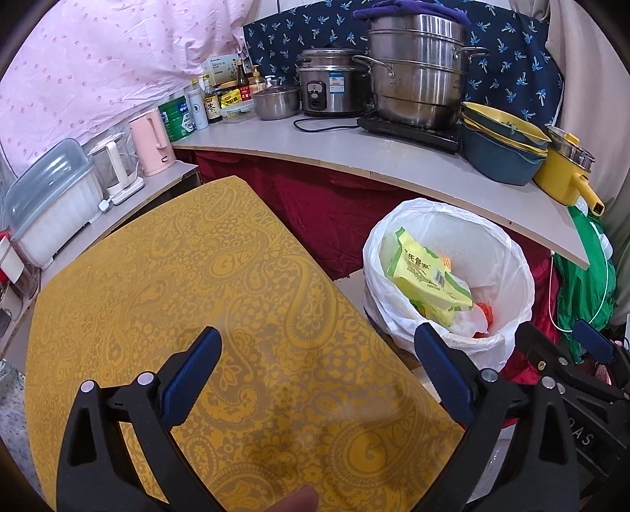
the spot at pixel <285, 72> depth: 975 millimeters
the spot at pixel <186, 196> z distance from camera: 493 millimeters
the spot at pixel <421, 430> z-depth: 164 millimeters
the spot at pixel <207, 277> distance to camera: 315 millimeters
